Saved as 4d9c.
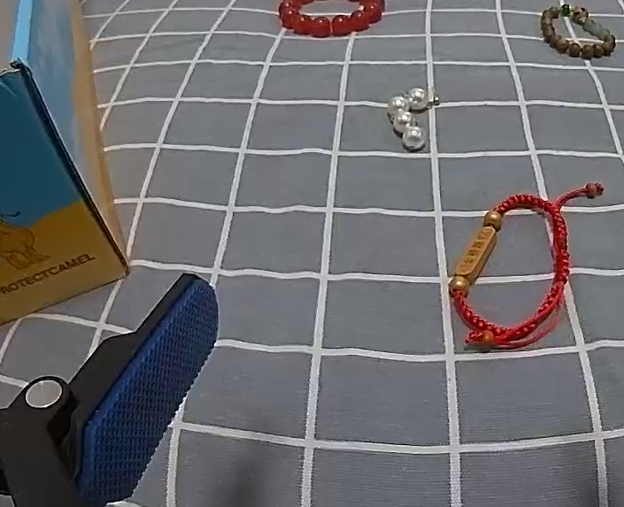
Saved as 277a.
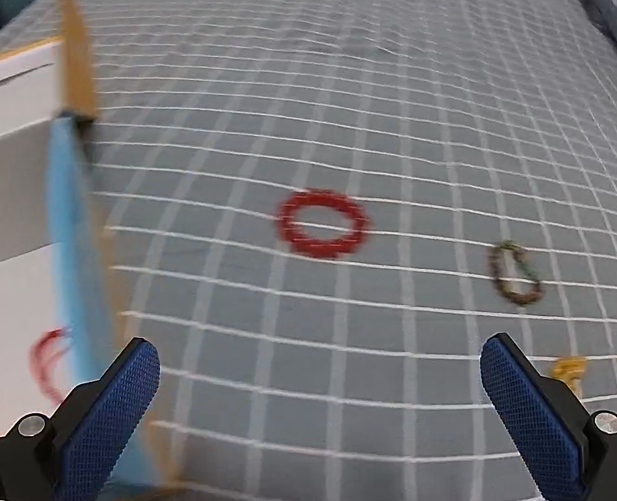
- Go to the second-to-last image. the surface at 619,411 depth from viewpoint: 7 inches.
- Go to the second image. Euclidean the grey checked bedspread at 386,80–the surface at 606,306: 16 inches.
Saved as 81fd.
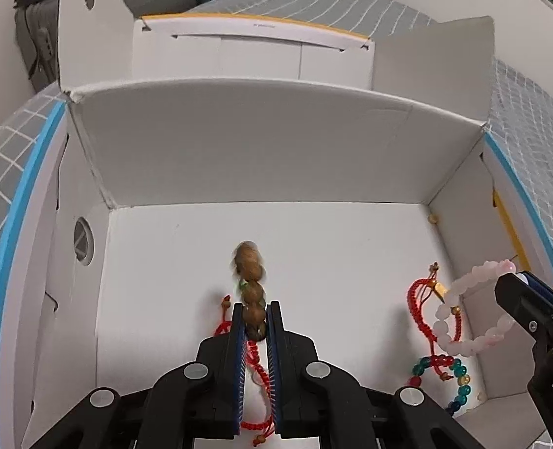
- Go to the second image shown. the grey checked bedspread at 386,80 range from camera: 20 inches.
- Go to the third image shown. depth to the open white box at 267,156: 9 inches.
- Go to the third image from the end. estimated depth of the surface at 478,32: 13 inches.
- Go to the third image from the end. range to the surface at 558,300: 8 inches.
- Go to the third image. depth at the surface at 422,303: 9 inches.
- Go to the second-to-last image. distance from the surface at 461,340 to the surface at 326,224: 6 inches.
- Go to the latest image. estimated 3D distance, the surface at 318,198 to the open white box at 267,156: 3 inches.
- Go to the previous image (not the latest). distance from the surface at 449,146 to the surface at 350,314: 10 inches.
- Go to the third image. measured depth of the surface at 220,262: 9 inches.
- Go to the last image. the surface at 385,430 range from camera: 2 inches.
